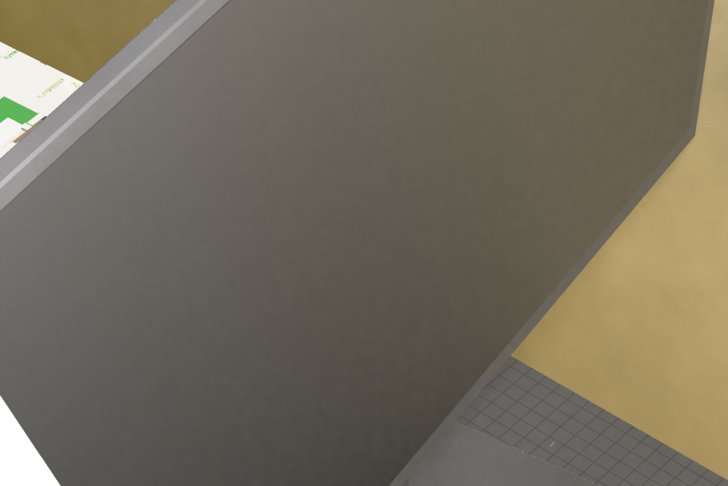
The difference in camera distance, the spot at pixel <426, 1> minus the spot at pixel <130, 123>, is 17.2 cm.
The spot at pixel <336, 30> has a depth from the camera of 105.7 cm.
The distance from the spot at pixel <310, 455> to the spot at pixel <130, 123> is 27.1 cm.
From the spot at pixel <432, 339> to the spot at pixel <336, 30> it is 23.2 cm.
